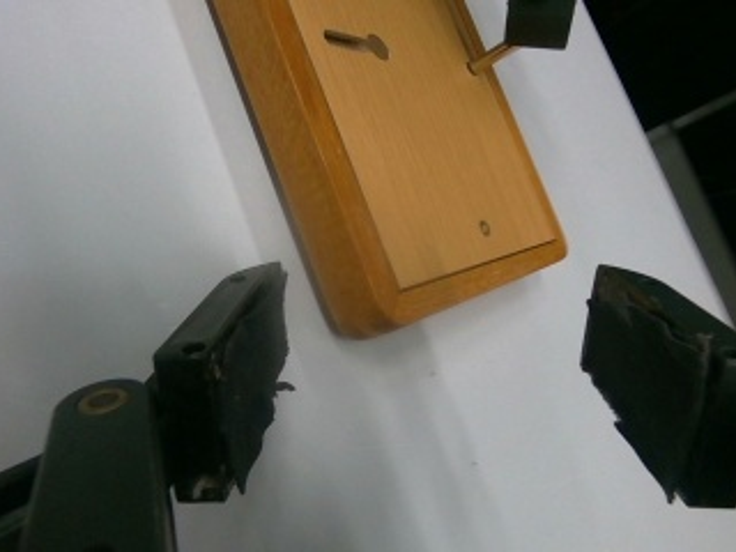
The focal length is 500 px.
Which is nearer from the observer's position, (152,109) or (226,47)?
(152,109)

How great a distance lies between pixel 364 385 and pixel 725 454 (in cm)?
9.4

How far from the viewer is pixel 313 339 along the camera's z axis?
5.49 inches

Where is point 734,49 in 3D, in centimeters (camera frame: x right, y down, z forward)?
(117.3, -72.4, 154.2)

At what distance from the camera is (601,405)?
0.226m

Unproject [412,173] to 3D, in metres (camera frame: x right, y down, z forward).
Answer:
(0.014, -0.031, 0.154)

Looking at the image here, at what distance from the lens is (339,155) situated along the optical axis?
0.437 ft

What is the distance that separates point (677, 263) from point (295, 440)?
1.139 ft

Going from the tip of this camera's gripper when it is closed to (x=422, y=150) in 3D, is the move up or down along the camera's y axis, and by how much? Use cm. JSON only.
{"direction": "up", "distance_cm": 4.7}

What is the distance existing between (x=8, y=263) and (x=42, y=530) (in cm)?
7.3

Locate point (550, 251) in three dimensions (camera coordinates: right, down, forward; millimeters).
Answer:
(73, -10, 195)

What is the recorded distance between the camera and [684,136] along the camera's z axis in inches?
60.08

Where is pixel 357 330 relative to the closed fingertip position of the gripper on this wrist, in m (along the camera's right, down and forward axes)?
(-0.015, 0.008, 0.022)

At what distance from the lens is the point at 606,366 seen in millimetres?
89

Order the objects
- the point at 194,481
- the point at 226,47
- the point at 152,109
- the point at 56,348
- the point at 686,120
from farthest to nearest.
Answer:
1. the point at 686,120
2. the point at 226,47
3. the point at 152,109
4. the point at 56,348
5. the point at 194,481

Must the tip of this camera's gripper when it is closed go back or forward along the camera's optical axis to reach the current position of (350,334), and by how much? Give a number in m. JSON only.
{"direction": "forward", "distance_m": 0.025}

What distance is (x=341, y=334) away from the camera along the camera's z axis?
14.6 cm

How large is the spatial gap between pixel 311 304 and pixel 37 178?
71mm

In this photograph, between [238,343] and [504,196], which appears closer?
[238,343]

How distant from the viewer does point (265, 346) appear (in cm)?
8.7

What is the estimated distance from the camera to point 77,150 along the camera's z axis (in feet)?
0.379

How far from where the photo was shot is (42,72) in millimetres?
116

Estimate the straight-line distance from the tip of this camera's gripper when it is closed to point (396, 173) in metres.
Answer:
0.052

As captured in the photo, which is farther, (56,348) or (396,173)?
(396,173)

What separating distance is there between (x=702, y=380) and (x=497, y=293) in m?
0.138

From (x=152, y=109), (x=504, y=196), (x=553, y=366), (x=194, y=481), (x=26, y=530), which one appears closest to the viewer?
(x=26, y=530)

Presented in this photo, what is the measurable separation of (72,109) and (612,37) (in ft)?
6.810
